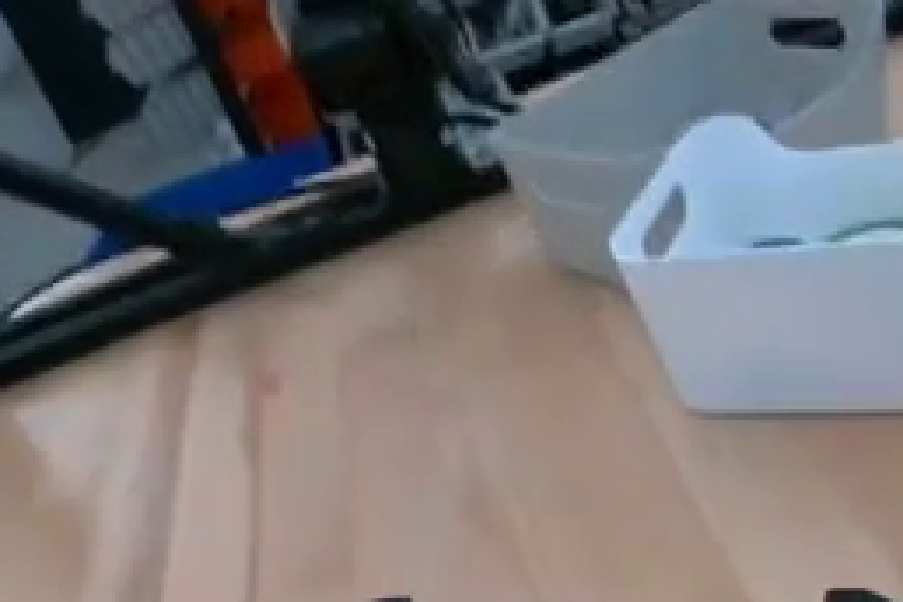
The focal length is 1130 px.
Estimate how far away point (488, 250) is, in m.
0.706
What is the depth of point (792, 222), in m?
0.539
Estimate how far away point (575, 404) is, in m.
0.532
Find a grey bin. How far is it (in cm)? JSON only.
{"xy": [582, 120], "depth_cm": 65.0}
